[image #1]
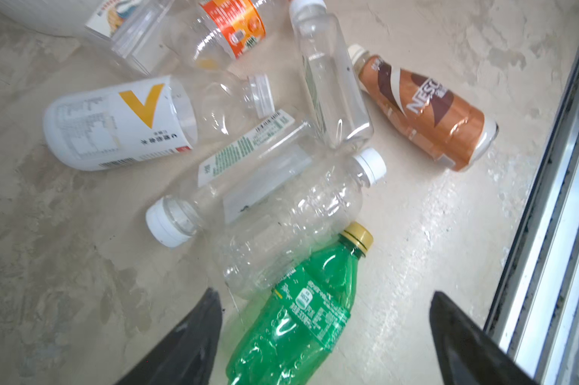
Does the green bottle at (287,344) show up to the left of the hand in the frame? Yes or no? Yes
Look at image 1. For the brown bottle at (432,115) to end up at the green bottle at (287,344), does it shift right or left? Left
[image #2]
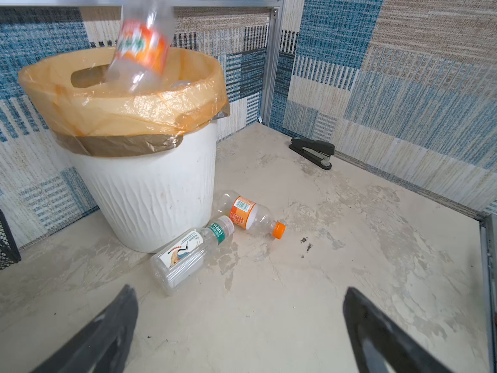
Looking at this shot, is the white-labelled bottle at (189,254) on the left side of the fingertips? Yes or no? Yes
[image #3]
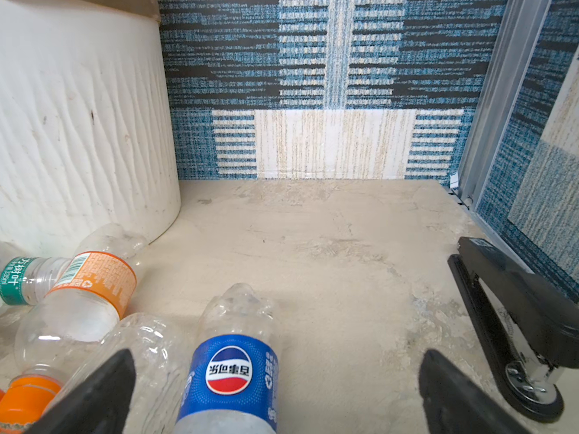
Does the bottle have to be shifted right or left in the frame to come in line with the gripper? Right
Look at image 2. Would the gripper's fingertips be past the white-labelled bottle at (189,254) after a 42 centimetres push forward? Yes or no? Yes
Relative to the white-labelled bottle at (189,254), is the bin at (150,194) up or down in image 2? Up
